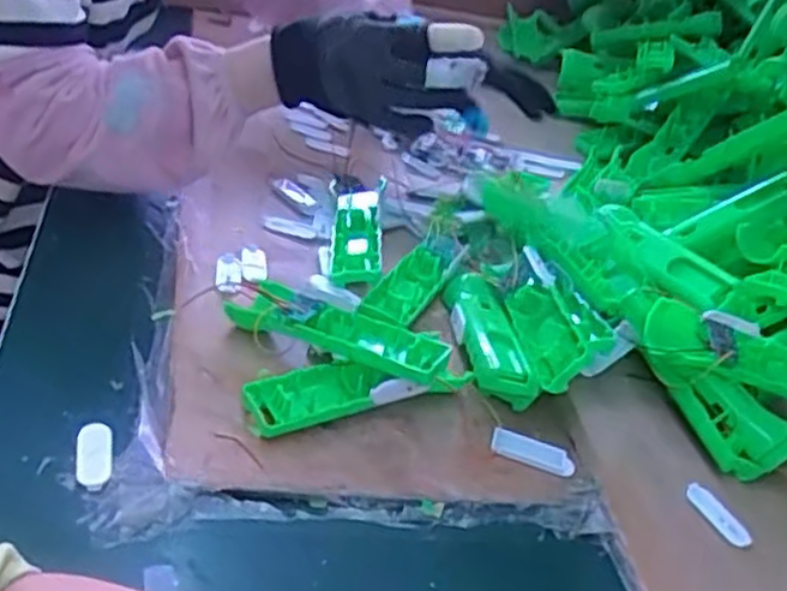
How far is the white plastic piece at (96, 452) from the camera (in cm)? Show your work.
Edges: (94, 422), (93, 490)
Physical size ≈ 4.1 cm
Apparent size = √((94 − 93)² + (490 − 422)²) = 68 px
Focal length ≈ 850 px
Distance = focal length × physical size ÷ apparent size = 850 × 4.1 ÷ 68 = 51.2 cm
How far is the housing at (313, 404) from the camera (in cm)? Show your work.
Edges: (246, 414), (383, 375)
Physical size ≈ 9.5 cm
Apparent size = √((383 − 246)² + (414 − 375)²) = 142 px
Distance = focal length × physical size ÷ apparent size = 850 × 9.5 ÷ 142 = 56.9 cm
